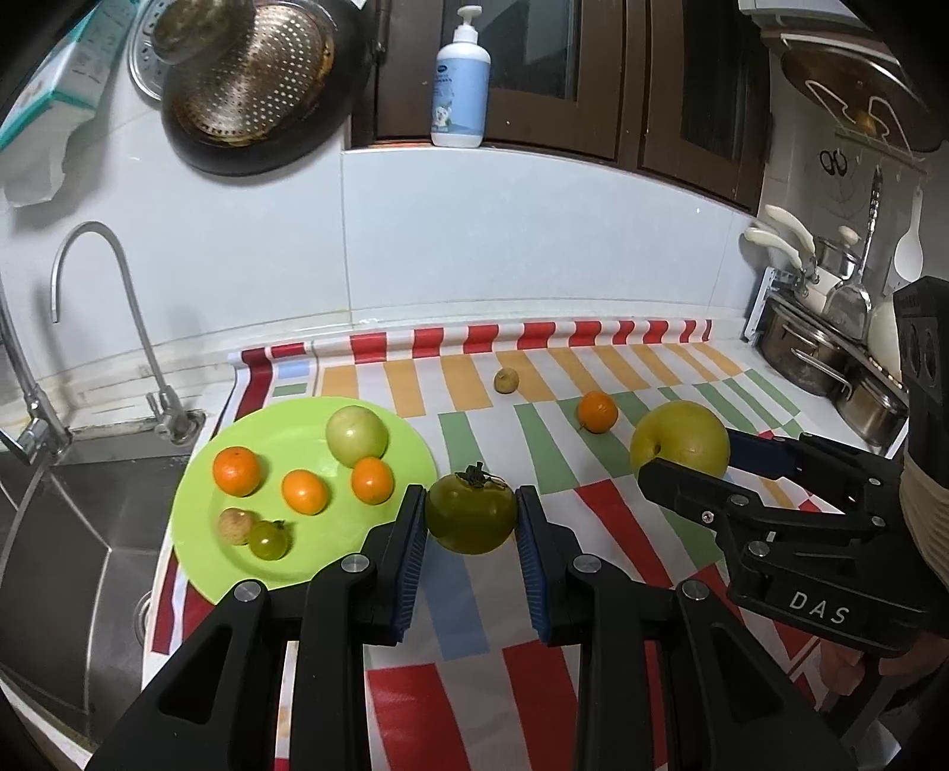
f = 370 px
**Now find how far the lime green plate at pixel (279, 427) is from the green tomato at pixel (470, 515). Answer in cm.**
26.9cm

**how far apart the tap at pixel (170, 410) and the pale green apple at pixel (357, 436)
Answer in cm.**
24.1cm

**What width must the gripper clear to close on the green tomato? Answer in cm.**
2.9cm

